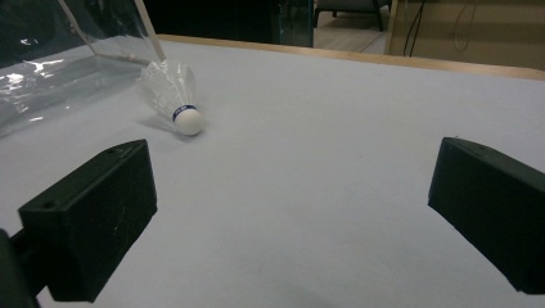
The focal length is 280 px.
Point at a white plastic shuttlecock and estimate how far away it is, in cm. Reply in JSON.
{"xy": [167, 77], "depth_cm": 27.7}
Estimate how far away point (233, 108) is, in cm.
31.1
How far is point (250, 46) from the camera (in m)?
0.566
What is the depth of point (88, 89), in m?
0.398
